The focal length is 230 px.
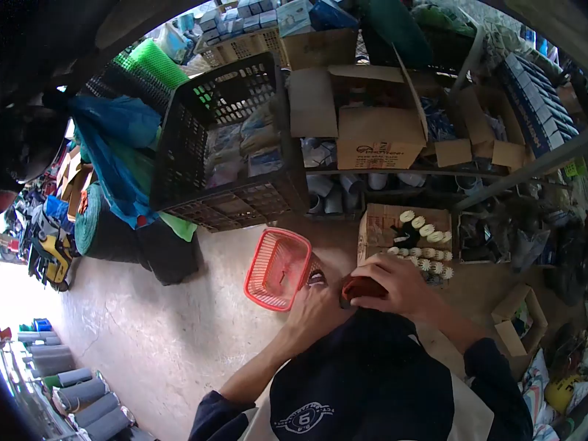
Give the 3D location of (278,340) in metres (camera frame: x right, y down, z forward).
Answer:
(-0.029, 0.193, 0.329)

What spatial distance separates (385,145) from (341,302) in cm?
39.1

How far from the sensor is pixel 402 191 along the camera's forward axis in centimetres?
106.0

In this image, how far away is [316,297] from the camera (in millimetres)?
334

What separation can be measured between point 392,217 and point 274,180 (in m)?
0.74

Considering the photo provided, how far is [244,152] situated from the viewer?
679 mm

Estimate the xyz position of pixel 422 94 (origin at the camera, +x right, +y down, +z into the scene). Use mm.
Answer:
(452, -461, 622)

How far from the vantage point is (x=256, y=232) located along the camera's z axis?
1.52 m

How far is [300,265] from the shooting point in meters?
1.46

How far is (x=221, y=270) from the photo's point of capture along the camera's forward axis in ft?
5.06

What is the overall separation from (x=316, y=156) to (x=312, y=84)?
25.7cm

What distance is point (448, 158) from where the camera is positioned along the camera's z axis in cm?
53.4

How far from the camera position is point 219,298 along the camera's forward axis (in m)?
1.52

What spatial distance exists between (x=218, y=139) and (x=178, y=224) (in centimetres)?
35.2

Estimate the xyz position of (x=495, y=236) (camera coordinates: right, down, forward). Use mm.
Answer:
(1235, 91, 975)

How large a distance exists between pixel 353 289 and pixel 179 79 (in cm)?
170.1

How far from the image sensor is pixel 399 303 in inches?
12.10

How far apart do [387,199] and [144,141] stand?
1.07 m
